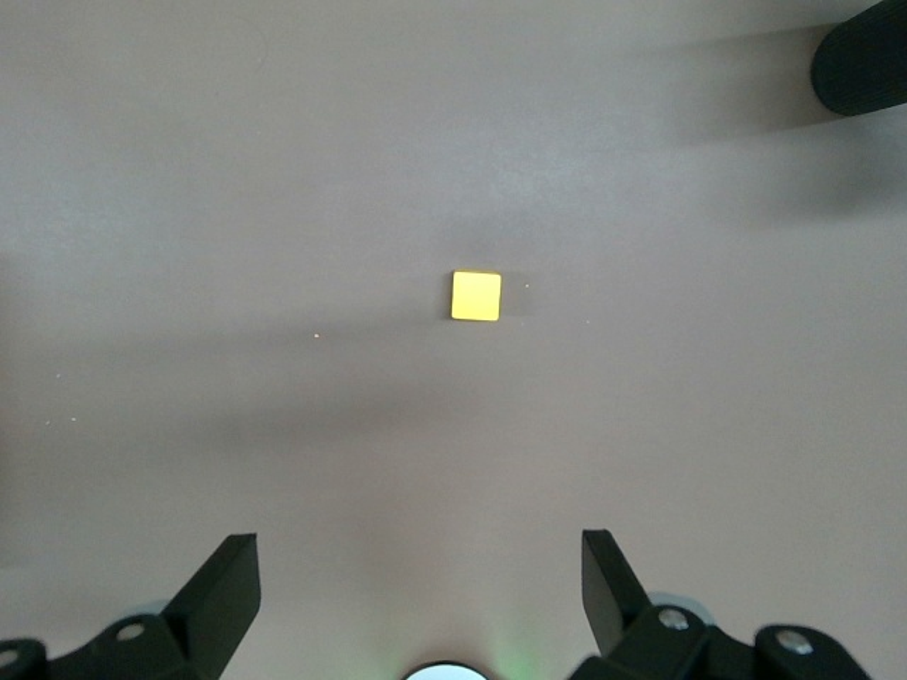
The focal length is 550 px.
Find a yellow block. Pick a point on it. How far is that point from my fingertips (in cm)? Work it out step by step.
Where the fingertips would meet: at (420, 541), depth ≈ 16.4 cm
Yellow block: at (476, 289), depth ≈ 57.8 cm
Forward = object depth - fingertip depth = 57.8 - 16.4 = 41.4 cm
Right of the fingertips ≈ 3.2 cm
Down from the fingertips ≈ -11.5 cm
Total distance = √(forward² + right² + down²) = √(41.4² + 3.2² + (-11.5)²) = 43.1 cm
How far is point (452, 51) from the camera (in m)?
0.57
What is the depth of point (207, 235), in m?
0.61
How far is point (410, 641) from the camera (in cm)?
71.6
